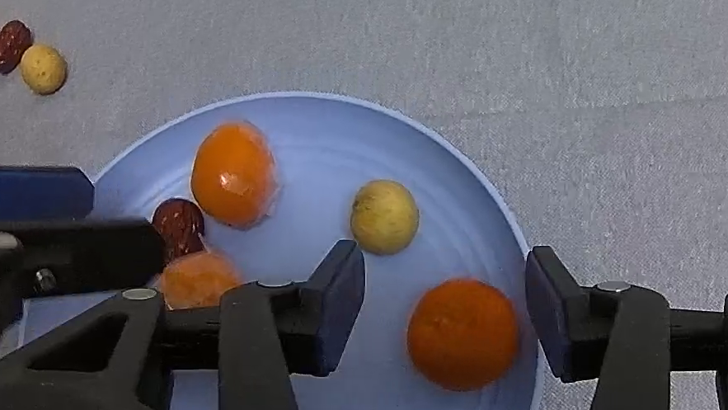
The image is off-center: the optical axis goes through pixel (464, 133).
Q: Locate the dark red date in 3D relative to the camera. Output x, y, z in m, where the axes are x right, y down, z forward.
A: -0.107, 0.042, 0.228
